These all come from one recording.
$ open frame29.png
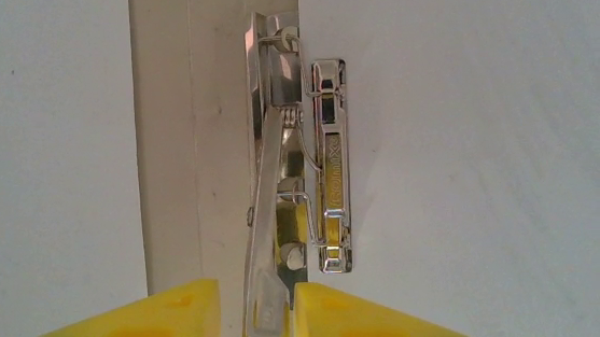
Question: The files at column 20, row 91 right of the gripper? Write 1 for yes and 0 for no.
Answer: 0

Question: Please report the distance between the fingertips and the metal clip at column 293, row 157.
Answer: 56 millimeters

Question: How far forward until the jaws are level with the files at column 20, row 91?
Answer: 73 millimeters

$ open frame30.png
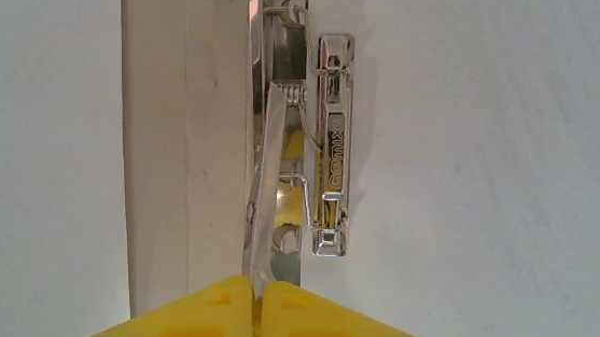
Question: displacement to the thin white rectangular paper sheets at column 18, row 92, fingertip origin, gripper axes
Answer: Left: 78 millimeters, up: 28 millimeters and forward: 60 millimeters

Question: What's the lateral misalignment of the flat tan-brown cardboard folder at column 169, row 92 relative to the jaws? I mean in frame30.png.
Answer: Left: 28 millimeters

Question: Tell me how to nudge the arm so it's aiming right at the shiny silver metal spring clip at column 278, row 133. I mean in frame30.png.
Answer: Right: 6 millimeters and up: 22 millimeters

